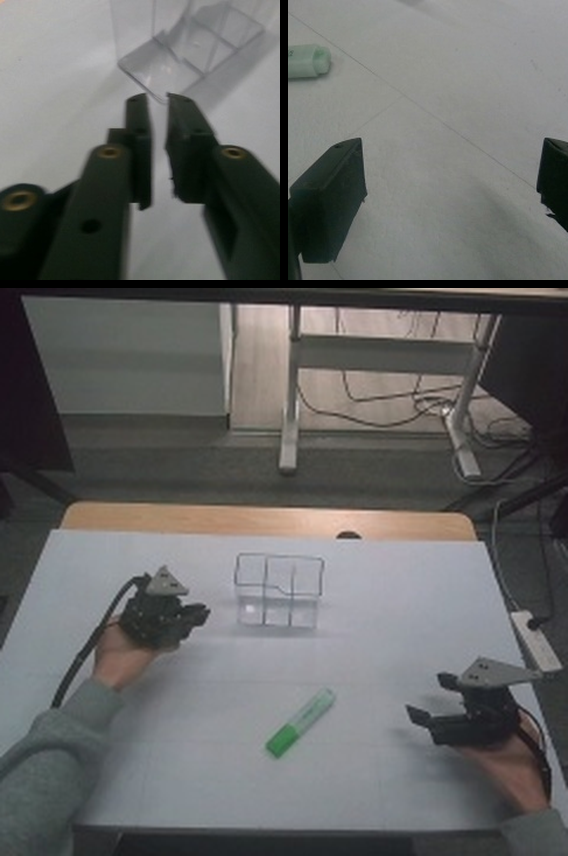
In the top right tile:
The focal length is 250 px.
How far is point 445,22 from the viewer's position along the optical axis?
8.60 inches

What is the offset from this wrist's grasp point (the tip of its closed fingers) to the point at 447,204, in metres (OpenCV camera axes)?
(0.001, 0.026, 0.016)

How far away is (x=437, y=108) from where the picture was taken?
0.164 m

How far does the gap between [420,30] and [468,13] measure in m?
0.049

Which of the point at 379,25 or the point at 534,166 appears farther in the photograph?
the point at 379,25

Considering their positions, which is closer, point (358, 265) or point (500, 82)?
point (358, 265)

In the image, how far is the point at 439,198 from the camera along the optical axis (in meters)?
0.130

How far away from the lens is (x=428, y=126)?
15.6 centimetres

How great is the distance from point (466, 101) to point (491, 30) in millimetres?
83

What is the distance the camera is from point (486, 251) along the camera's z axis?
0.380 ft

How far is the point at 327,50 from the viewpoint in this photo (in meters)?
0.181

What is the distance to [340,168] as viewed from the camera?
7.6cm

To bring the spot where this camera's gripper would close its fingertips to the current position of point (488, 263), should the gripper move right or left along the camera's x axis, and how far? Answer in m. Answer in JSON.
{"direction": "right", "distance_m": 0.018}

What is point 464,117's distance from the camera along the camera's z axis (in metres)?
0.160

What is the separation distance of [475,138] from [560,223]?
7.4cm

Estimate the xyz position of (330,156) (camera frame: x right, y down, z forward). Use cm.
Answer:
(-3.1, 0.5, 8.2)

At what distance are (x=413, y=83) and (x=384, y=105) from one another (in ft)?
0.090

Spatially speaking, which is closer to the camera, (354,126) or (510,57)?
(354,126)

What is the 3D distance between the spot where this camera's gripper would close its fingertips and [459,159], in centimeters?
3.2

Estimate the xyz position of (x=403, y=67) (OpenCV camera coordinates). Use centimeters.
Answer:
(-1.8, -5.4, 18.7)

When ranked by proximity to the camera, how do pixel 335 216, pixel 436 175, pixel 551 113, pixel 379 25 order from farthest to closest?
pixel 379 25 → pixel 551 113 → pixel 436 175 → pixel 335 216

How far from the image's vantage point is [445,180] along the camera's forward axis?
0.136m

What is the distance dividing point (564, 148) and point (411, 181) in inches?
3.04

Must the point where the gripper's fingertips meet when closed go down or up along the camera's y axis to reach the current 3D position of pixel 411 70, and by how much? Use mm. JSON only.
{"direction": "up", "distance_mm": 57}

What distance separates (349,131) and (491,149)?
8.6 cm

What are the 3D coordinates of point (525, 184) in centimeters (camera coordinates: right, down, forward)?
(5.2, 2.4, 13.4)

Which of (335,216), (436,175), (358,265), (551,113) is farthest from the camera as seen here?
(551,113)
